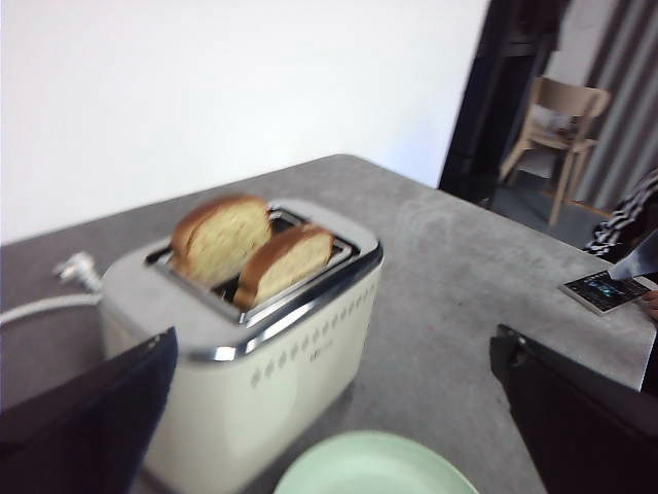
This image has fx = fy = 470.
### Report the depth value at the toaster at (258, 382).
35.2 cm from the camera.

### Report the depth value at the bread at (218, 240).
40.6 cm from the camera.

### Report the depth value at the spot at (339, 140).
123.4 cm from the camera.

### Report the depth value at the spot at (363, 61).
116.1 cm from the camera.

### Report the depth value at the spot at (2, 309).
57.2 cm from the camera.

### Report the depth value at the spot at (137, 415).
10.7 cm from the camera.

